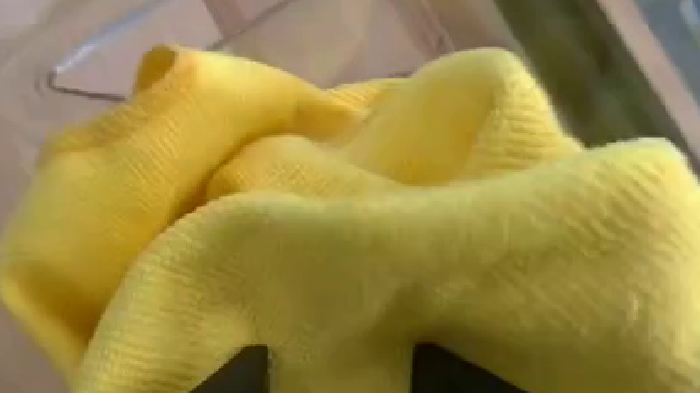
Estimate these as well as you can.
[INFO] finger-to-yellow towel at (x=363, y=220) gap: 1.3in
